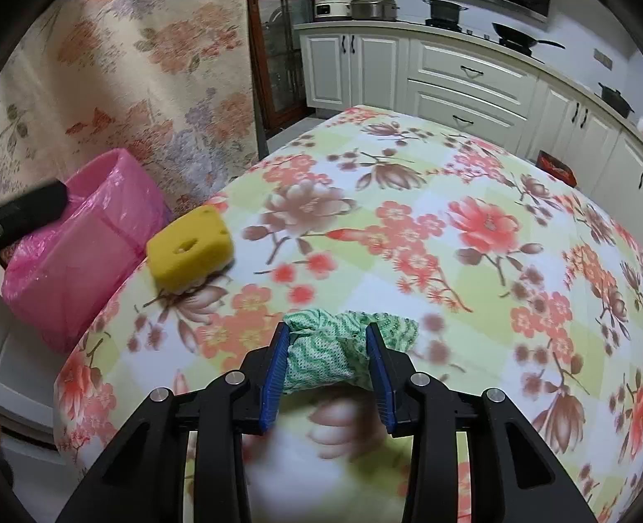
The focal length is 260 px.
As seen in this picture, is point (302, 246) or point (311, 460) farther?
point (302, 246)

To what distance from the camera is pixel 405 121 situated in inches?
12.84

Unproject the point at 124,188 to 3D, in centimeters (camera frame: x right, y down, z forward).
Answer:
(-19.2, -7.3, 18.6)

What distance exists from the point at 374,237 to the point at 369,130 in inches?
7.83

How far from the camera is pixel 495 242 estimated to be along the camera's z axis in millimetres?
179

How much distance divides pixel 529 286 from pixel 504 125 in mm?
1445

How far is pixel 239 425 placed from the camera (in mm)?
59

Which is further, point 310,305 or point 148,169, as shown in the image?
point 148,169

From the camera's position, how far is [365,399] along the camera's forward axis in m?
0.123

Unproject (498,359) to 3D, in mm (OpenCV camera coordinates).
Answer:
(112, 61, 123)

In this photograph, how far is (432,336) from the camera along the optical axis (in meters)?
0.140

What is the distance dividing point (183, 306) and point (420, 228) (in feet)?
0.639

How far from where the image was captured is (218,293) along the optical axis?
174mm

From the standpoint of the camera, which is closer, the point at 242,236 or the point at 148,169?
the point at 242,236

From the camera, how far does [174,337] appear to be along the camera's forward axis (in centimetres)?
15.5

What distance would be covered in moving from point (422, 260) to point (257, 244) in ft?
0.416

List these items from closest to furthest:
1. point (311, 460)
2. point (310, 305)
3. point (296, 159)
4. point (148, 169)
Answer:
point (311, 460) < point (310, 305) < point (296, 159) < point (148, 169)

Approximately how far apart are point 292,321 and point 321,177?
17.0cm

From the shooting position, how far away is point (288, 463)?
4.11 inches

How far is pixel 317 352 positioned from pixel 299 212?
13.8cm

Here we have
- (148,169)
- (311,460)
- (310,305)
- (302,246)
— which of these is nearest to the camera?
(311,460)

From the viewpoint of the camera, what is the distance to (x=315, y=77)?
146.7 centimetres

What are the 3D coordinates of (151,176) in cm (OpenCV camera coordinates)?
(-29.4, -14.9, 35.1)
